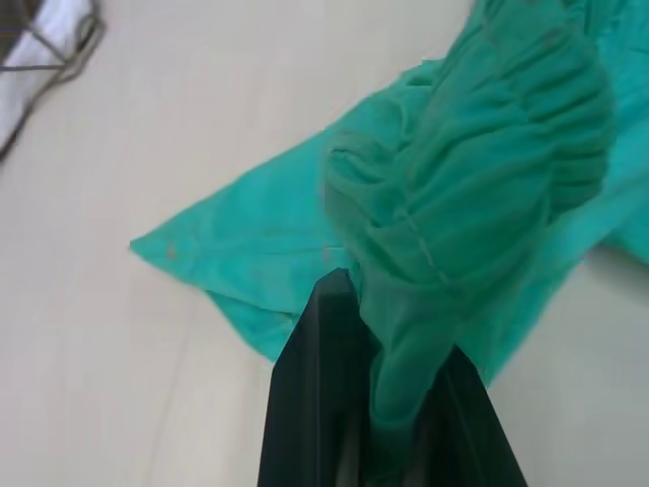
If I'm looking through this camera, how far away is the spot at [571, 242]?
Approx. 5.5 inches
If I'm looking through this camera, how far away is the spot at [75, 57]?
Approx. 15.2 inches
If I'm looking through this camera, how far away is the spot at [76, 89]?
Approx. 14.9 inches
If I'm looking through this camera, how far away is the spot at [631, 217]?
Approx. 5.2 inches
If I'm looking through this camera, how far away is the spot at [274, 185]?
Approx. 8.6 inches
